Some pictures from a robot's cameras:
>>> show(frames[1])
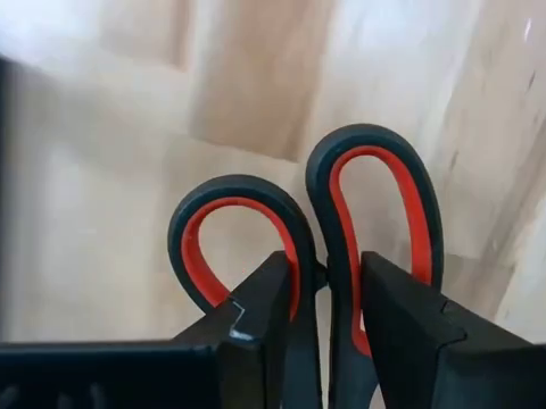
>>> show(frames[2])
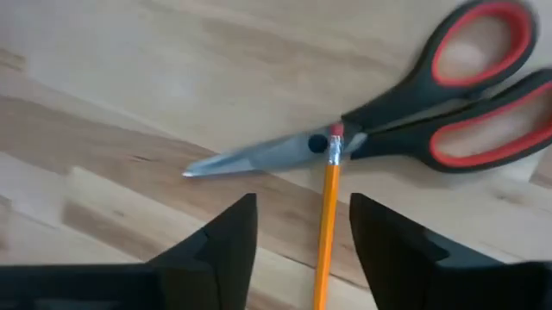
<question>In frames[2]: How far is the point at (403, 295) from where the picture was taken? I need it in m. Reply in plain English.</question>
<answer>It's about 0.069 m away.</answer>
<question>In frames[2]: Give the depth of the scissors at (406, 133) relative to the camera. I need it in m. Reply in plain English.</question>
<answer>The camera is 0.133 m from the scissors at (406, 133).</answer>
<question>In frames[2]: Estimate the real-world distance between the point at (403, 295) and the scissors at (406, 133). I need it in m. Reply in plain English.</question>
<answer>Straight line: 0.084 m.</answer>
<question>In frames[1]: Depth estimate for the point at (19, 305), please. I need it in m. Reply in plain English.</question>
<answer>0.147 m or so.</answer>
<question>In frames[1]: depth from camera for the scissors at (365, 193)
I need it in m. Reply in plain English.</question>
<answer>Maybe 0.125 m.</answer>
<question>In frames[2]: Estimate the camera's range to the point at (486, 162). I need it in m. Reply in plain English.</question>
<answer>Roughly 0.128 m.</answer>
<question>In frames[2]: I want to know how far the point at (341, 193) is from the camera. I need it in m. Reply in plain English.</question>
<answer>I'd say 0.150 m.</answer>
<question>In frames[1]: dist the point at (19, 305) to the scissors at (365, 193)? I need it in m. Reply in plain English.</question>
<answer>Looks like 0.137 m.</answer>
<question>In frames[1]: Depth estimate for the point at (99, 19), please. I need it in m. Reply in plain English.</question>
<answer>Around 0.118 m.</answer>
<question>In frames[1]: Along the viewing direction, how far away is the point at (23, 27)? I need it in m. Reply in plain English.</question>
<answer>Depth: 0.120 m.</answer>
